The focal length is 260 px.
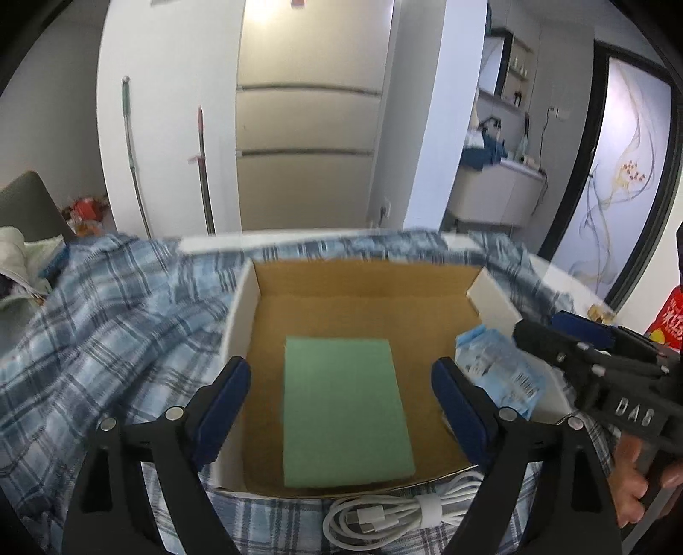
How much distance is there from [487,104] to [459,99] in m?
0.741

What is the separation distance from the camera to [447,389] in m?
0.092

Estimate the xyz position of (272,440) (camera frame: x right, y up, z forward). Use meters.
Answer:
(-0.044, -0.097, 0.143)

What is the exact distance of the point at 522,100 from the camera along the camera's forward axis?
4.064ft

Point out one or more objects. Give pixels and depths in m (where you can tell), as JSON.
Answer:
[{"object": "open cardboard box", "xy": [243, 307], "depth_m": 0.191}, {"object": "red package", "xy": [670, 320]}, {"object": "light blue soft packet", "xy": [500, 367], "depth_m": 0.154}, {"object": "blue plaid shirt", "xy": [111, 307]}, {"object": "coiled white cable", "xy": [401, 512]}]

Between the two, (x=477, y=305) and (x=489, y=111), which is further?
(x=489, y=111)

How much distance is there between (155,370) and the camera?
0.161m

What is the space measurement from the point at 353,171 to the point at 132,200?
1.310 meters

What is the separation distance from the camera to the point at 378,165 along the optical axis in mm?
1464

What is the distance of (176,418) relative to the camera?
0.063 m

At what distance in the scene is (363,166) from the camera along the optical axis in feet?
3.112

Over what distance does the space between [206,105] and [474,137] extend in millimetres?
1384

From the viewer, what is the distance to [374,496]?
0.380 feet

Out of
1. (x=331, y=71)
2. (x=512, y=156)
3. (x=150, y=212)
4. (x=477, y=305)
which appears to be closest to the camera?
(x=477, y=305)

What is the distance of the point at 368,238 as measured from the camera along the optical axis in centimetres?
35.6

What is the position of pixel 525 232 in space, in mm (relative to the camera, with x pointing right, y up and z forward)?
(1461, 443, 1680)

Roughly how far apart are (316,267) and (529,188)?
1729mm

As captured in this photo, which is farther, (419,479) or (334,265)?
(334,265)
